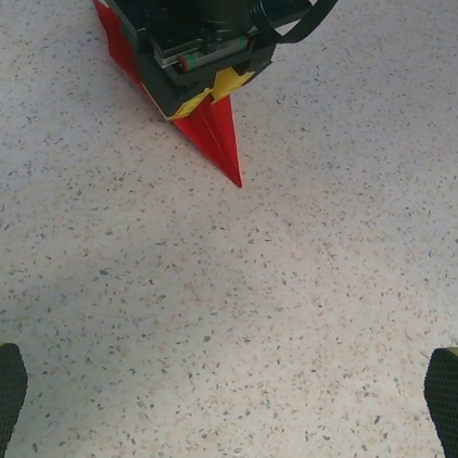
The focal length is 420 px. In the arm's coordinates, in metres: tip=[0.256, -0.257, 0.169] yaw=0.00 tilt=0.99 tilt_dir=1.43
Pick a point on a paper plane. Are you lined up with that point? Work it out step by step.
Paper plane: at (217, 148)
Where the gripper would land if lowered vertically: (167, 410)
Error right in the picture: about 0.023 m
Error up in the picture: about 0.173 m
Picture right, in the arm's axes = (cos(yaw), sin(yaw)) = (cos(0.00), sin(0.00)) = (1.000, 0.000)
Picture up, in the arm's axes = (-sin(yaw), cos(yaw)) = (0.000, 1.000)
Move = error right * picture right + error up * picture up = 0.023 * (1.000, 0.000) + 0.173 * (0.000, 1.000) = (0.023, 0.173) m
New position = tip + move = (0.256, -0.257) + (0.023, 0.173) = (0.279, -0.084) m
Distance to move = sqrt(0.023^2 + 0.173^2) = 0.175 m
Lined up (within 0.02 m)? 0.175 >= 0.02, so no
